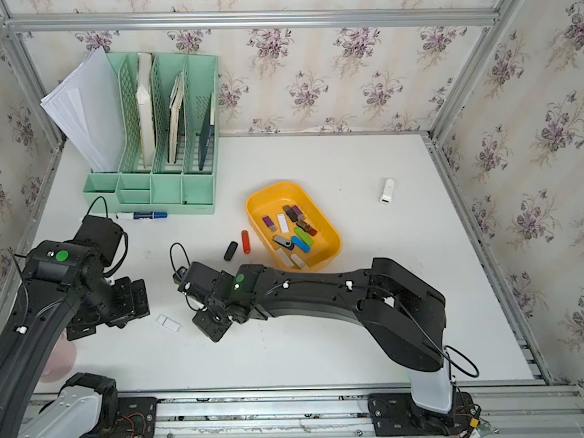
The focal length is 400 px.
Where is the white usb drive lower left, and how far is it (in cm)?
(171, 325), 86.0 cm
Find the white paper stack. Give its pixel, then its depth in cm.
(86, 105), 97.2 cm
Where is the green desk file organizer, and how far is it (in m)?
(168, 152), 1.126 m
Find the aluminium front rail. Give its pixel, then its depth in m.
(565, 413), 0.784 m
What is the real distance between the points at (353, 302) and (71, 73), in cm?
81.5
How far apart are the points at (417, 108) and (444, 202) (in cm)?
30.5
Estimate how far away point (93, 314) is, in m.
0.60
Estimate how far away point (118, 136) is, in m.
1.09
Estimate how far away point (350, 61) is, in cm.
109.8
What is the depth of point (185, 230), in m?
1.05
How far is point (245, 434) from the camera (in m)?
0.74
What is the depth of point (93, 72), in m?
0.99
